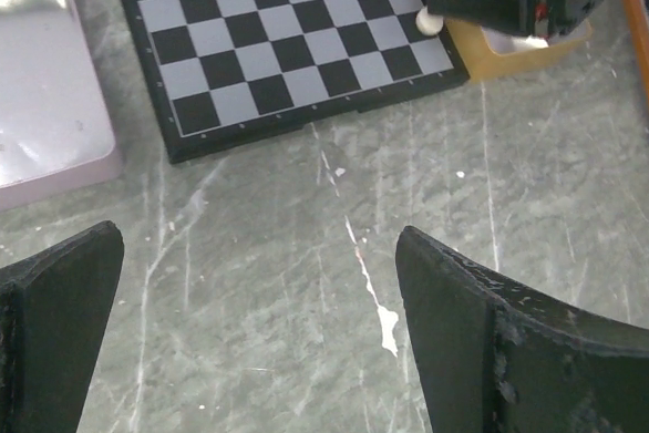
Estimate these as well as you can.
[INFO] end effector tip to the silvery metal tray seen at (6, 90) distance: 317 mm
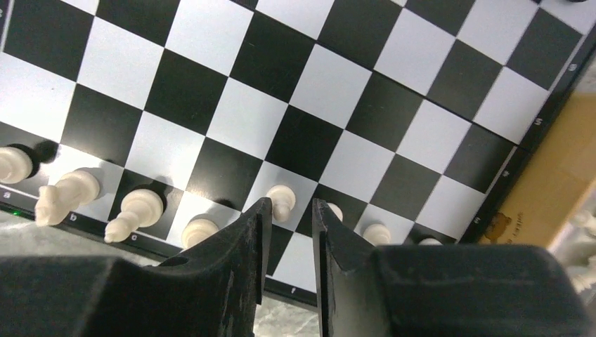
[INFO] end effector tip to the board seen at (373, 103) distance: 67 mm
